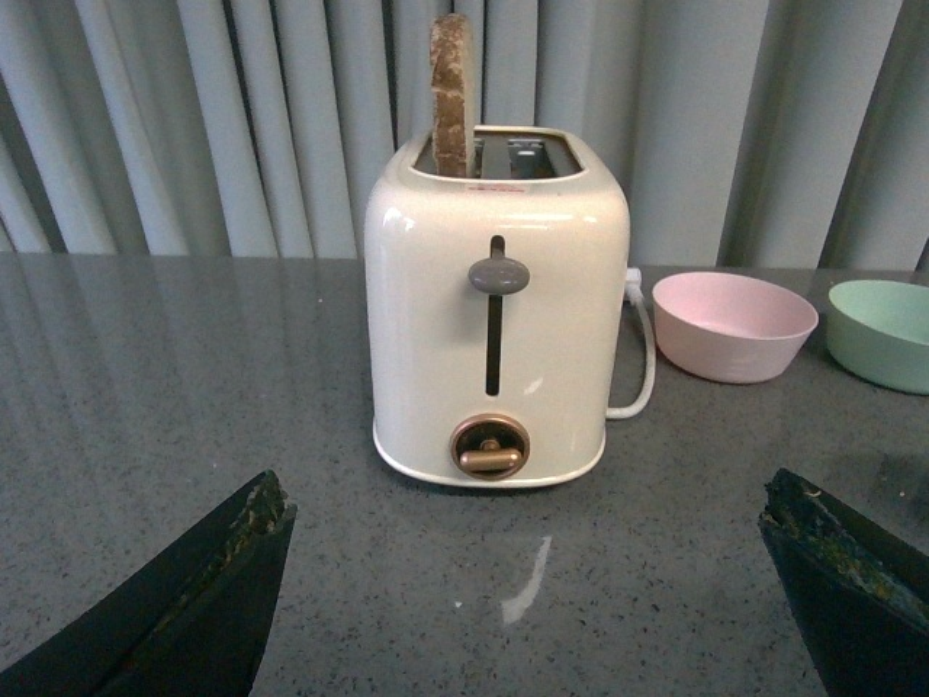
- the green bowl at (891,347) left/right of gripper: right
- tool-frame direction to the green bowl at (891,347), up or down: down
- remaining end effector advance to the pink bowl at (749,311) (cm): 34.7
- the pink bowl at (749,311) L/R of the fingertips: right
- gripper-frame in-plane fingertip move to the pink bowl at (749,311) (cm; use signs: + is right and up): 22.4, -13.3
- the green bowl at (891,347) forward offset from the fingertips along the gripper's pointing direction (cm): 26.4
